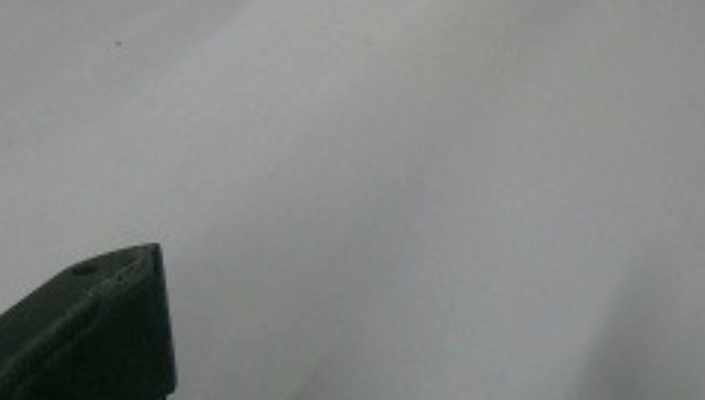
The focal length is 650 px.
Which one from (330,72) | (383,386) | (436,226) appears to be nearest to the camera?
(383,386)

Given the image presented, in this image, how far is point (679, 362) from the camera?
0.127 metres

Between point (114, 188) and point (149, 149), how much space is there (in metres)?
0.013

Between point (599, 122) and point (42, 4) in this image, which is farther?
point (42, 4)

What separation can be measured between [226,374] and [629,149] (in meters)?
0.113

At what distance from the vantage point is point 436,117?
168 mm

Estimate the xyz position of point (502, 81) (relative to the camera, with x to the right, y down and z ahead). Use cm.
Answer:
(4.2, -3.3, 17.6)

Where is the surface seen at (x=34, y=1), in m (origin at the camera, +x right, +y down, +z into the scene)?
(-0.088, -0.056, 0.193)

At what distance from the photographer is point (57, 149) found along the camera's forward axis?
0.531 feet

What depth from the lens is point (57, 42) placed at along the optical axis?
0.602 feet

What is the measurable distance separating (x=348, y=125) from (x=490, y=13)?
0.063 meters

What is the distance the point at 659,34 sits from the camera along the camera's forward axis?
188 millimetres

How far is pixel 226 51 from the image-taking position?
0.182 meters

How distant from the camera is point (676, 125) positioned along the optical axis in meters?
0.166

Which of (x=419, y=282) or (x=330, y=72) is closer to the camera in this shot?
(x=419, y=282)

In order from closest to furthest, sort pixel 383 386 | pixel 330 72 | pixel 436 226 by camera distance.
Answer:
pixel 383 386 → pixel 436 226 → pixel 330 72

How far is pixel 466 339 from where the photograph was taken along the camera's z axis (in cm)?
13.2

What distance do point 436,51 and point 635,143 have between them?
0.061m

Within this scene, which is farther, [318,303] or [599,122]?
[599,122]

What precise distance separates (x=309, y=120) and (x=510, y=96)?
55 mm

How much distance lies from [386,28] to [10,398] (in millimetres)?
151

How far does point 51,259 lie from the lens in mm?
144

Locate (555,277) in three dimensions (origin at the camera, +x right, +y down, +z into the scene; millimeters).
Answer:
(46, 17, 140)
